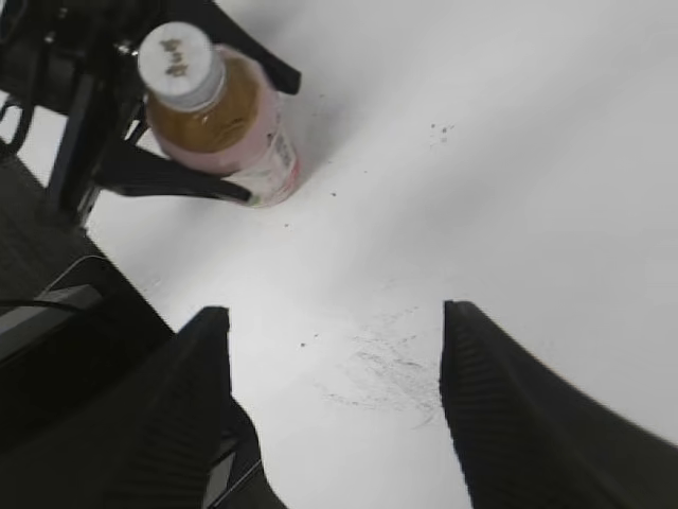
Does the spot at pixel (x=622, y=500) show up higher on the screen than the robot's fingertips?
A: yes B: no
B
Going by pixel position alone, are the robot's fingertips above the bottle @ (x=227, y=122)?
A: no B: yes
A
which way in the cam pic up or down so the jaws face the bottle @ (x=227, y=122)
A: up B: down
A
